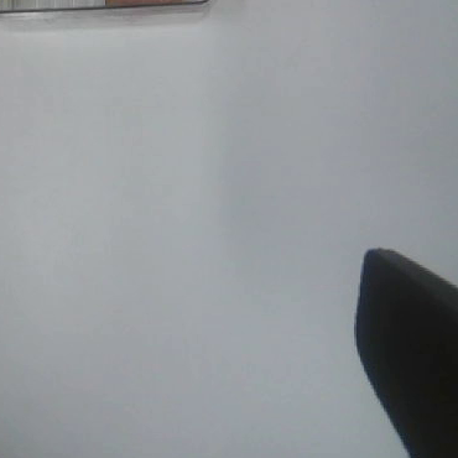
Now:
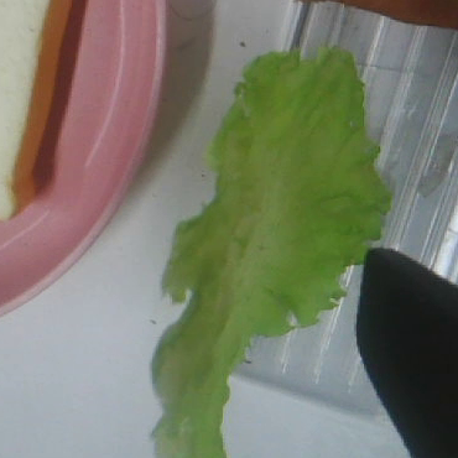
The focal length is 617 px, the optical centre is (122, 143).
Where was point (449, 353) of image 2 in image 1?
on the gripper
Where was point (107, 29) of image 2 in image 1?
out of view
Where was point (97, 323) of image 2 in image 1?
out of view
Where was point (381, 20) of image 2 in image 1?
out of view
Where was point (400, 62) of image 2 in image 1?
out of view
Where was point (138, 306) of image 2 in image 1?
out of view
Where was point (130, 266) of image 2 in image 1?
out of view
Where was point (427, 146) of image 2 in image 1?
out of view
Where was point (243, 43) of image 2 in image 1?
out of view
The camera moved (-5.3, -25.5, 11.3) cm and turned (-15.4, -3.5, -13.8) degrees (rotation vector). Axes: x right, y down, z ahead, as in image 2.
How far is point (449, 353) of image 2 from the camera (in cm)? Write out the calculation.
Match in image 1: it moves with the camera, so can't triangulate
Estimated depth ~ 9.1 cm
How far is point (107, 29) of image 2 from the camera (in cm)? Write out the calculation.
Match in image 1: out of view, so can't triangulate
Estimated depth ~ 20.5 cm
